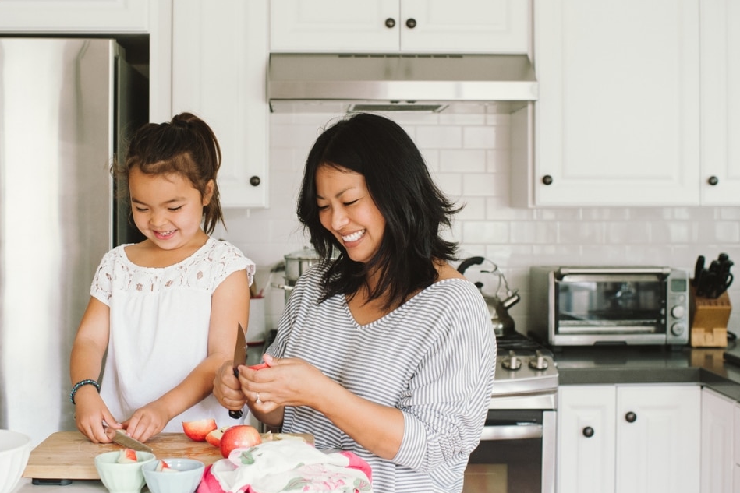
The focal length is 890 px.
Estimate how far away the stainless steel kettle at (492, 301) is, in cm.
300.0
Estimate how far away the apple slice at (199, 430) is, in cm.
143.8
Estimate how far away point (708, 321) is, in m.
2.99
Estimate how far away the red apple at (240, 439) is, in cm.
127.7
